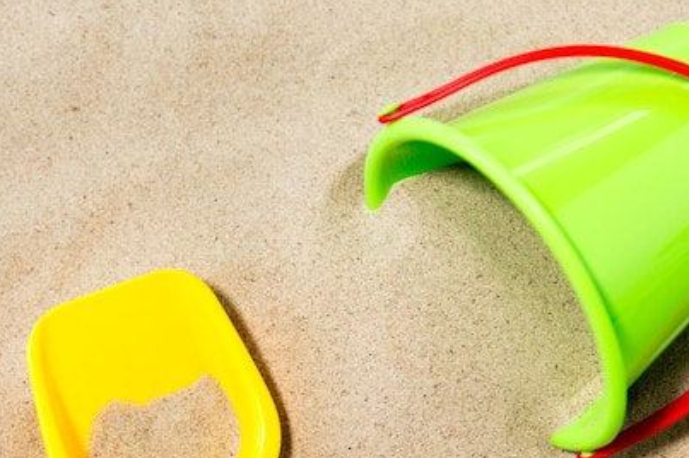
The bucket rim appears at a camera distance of forty-five centimetres.
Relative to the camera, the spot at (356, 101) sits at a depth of fifty-five centimetres.
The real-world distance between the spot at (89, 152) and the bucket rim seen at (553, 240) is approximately eighteen centimetres.
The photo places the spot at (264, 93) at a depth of fifty-five centimetres.
